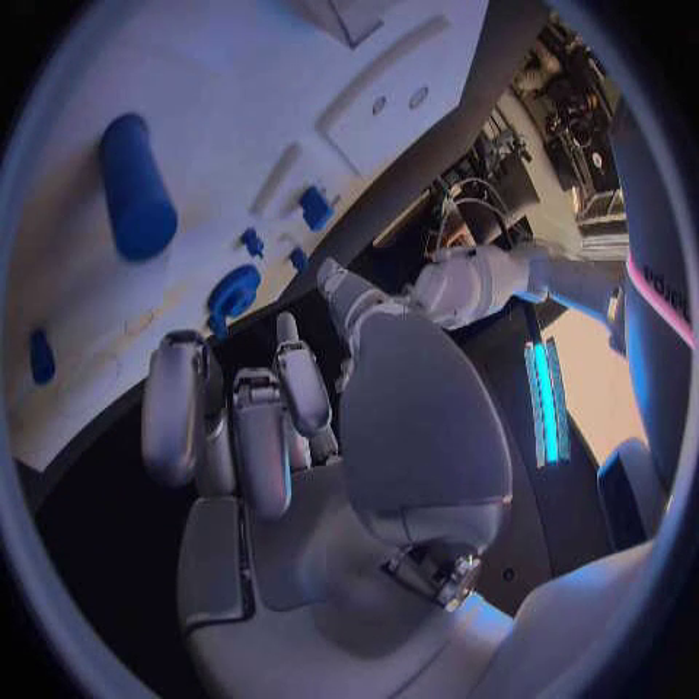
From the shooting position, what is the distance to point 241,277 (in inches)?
6.52

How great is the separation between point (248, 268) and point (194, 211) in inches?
3.73

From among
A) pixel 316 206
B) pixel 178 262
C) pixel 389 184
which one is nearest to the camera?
pixel 178 262

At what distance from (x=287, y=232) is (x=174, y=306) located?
4.94 inches

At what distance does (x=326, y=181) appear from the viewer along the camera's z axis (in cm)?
15.2

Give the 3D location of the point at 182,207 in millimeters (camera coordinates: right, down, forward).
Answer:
(-84, -60, 72)

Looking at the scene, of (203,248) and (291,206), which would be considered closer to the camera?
(203,248)

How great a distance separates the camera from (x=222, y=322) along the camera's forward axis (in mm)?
191

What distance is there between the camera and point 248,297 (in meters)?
0.189

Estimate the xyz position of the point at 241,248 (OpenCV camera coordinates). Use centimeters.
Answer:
(-8.8, -7.0, 14.8)

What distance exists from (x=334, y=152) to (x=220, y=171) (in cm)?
9.3

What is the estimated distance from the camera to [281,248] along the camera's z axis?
0.687 feet

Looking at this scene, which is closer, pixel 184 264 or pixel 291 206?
pixel 184 264

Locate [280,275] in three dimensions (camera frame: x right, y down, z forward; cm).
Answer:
(-9.3, -8.7, 27.6)

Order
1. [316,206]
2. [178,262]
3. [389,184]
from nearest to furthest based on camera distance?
[178,262], [316,206], [389,184]

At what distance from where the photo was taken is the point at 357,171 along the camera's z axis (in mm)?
172

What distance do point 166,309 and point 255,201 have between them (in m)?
0.096

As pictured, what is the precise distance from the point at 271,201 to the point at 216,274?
7.1 cm

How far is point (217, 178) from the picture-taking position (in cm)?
7.7

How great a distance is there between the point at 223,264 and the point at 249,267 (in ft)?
0.116

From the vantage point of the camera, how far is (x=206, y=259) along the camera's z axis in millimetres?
120

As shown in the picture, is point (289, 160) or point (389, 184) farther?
point (389, 184)

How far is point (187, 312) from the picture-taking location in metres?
0.144
